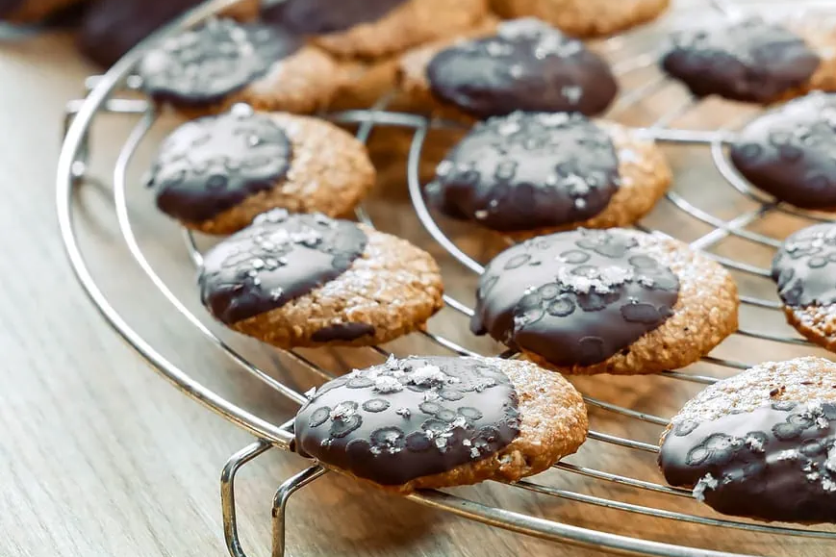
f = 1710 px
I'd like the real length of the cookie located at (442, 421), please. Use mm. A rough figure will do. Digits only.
63
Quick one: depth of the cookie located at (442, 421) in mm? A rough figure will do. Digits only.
365
